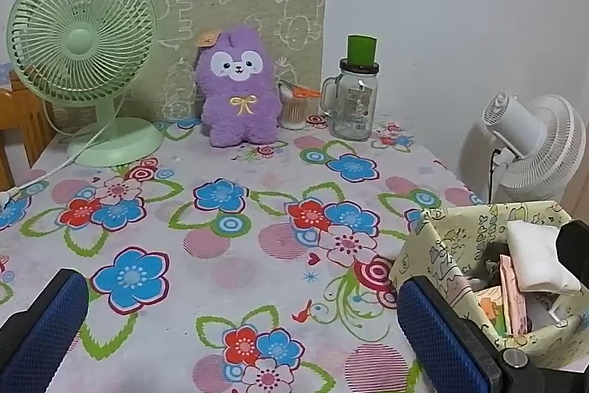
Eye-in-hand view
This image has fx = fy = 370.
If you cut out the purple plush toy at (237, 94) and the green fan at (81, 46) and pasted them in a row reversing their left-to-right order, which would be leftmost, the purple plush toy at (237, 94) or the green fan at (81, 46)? The purple plush toy.
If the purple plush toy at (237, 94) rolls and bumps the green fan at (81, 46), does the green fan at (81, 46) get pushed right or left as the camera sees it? Left.
